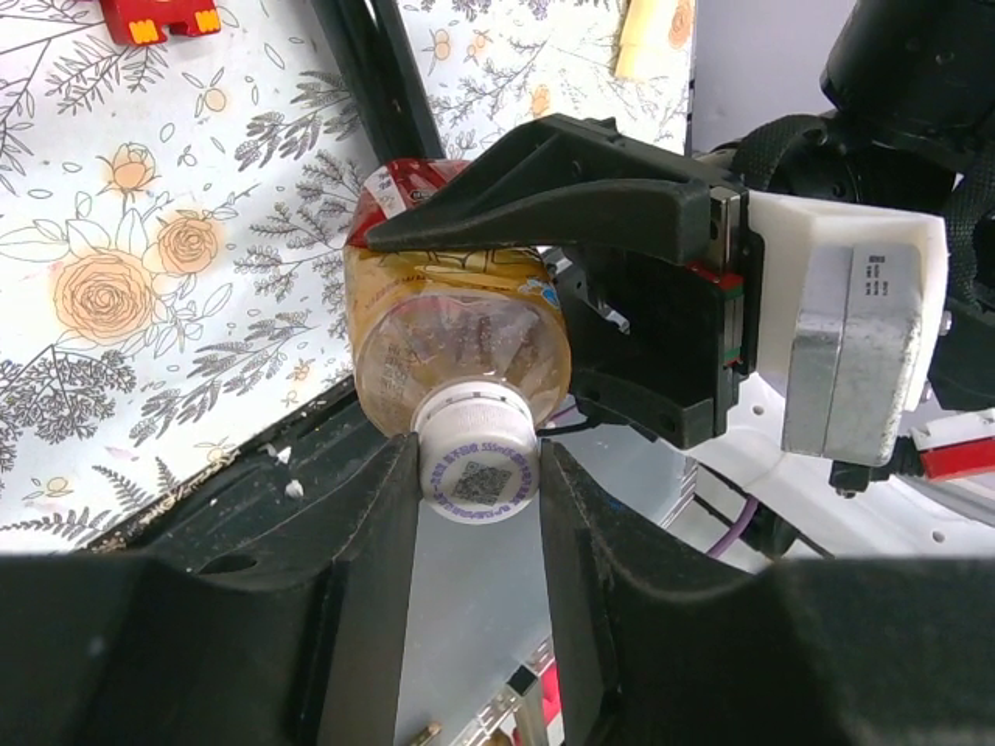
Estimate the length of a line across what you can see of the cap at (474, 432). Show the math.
Real span ~ 3.5 cm
Endpoints: (467, 381), (488, 522)
Span in the image = sqrt((488 - 467)**2 + (522 - 381)**2) = 143 px
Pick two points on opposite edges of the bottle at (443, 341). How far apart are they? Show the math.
Real span ~ 6.2 cm
Endpoints: (353, 354), (564, 324)
Span in the image = sqrt((564 - 353)**2 + (354 - 324)**2) = 213 px
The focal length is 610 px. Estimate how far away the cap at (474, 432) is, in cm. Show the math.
Distance from the camera = focal length * real span / span in the image = 610 * 3.5 / 143 = 14.9 cm
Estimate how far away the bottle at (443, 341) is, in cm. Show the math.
Distance from the camera = focal length * real span / span in the image = 610 * 6.2 / 213 = 17.8 cm
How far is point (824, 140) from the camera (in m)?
0.204
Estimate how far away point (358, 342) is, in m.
0.181
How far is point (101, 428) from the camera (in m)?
0.281
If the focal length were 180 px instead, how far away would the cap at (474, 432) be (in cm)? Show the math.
Distance from the camera = focal length * real span / span in the image = 180 * 3.5 / 143 = 4.4 cm
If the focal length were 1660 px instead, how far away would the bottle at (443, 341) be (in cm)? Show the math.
Distance from the camera = focal length * real span / span in the image = 1660 * 6.2 / 213 = 48.3 cm
